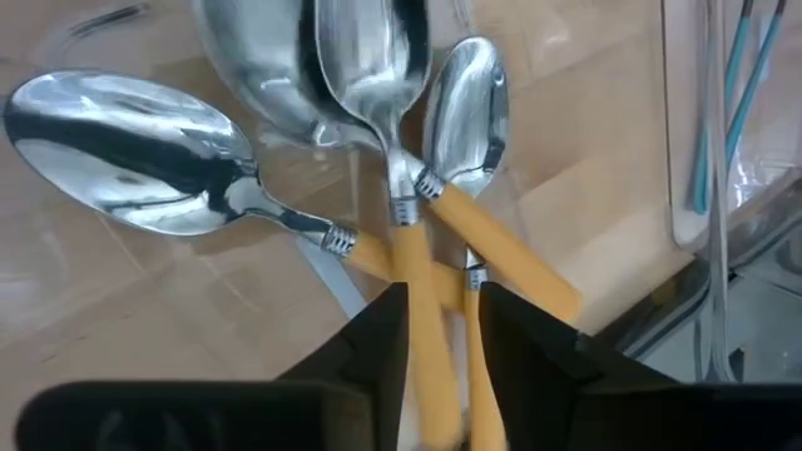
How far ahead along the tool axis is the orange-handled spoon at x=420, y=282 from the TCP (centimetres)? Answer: 4 cm
